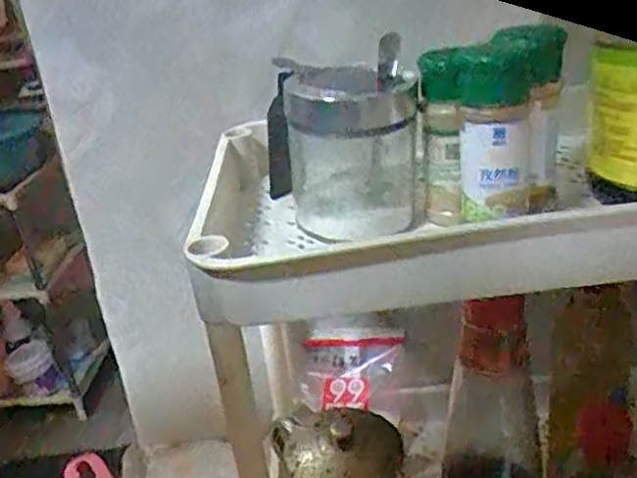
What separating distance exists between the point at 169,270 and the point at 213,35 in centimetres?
20.2

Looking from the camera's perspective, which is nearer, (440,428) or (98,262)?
(98,262)

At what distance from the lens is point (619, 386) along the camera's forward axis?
0.37 meters

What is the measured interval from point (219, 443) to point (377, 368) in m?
0.17

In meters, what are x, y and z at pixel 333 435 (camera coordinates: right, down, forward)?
(0.011, 0.137, 0.462)

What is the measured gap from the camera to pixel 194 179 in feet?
1.73

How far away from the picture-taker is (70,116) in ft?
1.62

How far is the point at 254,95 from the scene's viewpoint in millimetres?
480

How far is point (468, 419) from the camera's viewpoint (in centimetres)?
45.7

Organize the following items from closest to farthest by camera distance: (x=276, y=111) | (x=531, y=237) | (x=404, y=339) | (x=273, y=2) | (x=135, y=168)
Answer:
(x=531, y=237)
(x=276, y=111)
(x=273, y=2)
(x=135, y=168)
(x=404, y=339)

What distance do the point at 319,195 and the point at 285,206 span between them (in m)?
0.03

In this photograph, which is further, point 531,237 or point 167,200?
point 167,200

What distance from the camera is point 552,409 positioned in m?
0.41

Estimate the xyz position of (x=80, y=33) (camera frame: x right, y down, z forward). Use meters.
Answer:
(-0.170, -0.147, 0.473)

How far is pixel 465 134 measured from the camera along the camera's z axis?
0.36 metres

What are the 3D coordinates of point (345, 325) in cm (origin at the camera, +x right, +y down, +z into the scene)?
(2.5, 7.9, 60.3)

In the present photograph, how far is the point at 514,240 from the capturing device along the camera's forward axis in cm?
30.7

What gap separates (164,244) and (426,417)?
11.26 inches

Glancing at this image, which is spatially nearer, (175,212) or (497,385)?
(497,385)

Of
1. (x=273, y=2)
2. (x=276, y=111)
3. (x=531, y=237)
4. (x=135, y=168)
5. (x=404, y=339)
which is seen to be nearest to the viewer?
(x=531, y=237)

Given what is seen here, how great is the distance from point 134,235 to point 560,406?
33.9 centimetres

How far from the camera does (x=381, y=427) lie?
474 mm

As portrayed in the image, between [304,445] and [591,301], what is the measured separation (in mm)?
228
